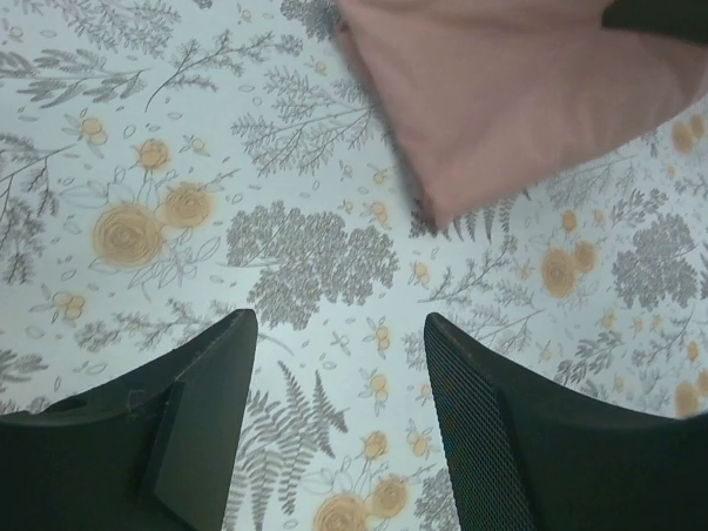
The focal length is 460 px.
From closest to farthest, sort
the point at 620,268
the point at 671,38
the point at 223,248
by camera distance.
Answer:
the point at 223,248, the point at 671,38, the point at 620,268

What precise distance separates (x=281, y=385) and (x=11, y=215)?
190 millimetres

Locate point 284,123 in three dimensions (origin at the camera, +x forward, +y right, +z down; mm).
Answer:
(334, -50, -103)

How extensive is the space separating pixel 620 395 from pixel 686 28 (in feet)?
1.045

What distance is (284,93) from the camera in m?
0.337

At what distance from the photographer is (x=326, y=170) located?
0.344 meters

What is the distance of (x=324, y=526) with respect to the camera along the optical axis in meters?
0.308

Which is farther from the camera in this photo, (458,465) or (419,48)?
(419,48)

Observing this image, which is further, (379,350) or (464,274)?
(464,274)

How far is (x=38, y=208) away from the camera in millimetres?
260

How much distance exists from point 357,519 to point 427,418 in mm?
88

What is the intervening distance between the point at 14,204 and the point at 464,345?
0.269m

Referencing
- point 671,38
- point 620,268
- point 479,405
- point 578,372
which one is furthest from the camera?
point 620,268

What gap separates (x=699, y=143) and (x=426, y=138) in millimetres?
425

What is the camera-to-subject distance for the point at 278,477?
299 millimetres

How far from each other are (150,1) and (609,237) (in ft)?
1.502

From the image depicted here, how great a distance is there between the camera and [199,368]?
0.094m

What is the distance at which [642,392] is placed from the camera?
0.465 metres

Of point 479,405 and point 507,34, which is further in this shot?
point 507,34

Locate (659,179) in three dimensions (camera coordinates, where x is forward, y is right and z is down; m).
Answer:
(0.523, 0.344, -0.097)

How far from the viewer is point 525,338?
0.407 m

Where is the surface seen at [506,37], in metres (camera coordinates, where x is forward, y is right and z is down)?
(0.354, 0.117, -0.175)

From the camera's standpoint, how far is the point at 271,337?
0.309 metres
